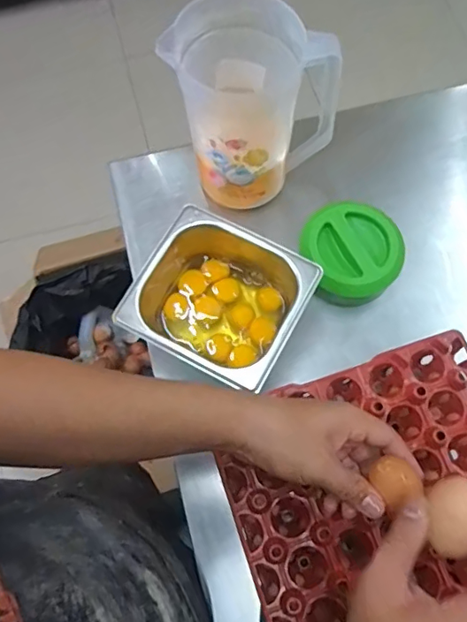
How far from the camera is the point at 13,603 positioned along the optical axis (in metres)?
0.264

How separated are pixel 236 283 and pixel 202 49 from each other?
0.259 meters

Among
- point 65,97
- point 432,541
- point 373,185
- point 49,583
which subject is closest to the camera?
point 49,583

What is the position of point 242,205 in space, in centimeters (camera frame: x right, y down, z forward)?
(1.2, -13.6, 68.2)

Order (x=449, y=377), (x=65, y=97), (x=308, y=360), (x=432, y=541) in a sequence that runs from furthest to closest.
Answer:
(x=65, y=97) > (x=308, y=360) > (x=449, y=377) > (x=432, y=541)

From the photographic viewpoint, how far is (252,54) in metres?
0.600

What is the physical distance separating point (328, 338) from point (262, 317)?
0.291 ft

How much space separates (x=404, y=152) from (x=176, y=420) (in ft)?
1.778

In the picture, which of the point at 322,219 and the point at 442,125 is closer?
the point at 322,219

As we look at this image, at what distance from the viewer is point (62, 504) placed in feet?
1.481

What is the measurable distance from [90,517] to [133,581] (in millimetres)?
81

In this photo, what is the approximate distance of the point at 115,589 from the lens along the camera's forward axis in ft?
1.178

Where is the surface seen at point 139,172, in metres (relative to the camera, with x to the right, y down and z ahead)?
(-0.131, -0.192, 0.742)

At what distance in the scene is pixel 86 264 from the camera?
1.154m

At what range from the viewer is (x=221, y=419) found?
0.387 meters

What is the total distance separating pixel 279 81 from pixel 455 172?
1.098ft

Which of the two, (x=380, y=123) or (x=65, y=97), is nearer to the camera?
(x=380, y=123)

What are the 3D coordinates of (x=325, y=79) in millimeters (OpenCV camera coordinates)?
(97, -245, 559)

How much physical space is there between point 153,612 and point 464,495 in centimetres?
24.1

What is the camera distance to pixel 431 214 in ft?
2.291

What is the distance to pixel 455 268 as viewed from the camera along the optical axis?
67.0 cm

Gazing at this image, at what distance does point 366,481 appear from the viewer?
0.393m

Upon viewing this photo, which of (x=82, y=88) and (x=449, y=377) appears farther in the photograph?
(x=82, y=88)
